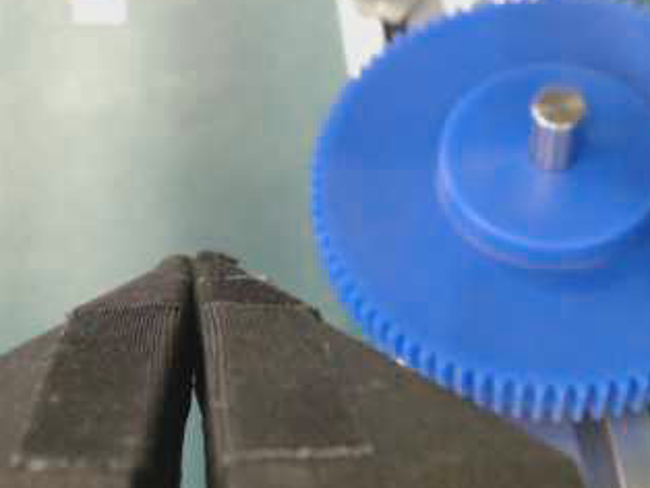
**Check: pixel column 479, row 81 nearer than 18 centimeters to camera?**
No

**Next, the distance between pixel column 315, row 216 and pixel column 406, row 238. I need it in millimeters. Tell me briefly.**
The estimated distance from pixel column 406, row 238 to pixel column 315, row 216 is 24 millimeters.

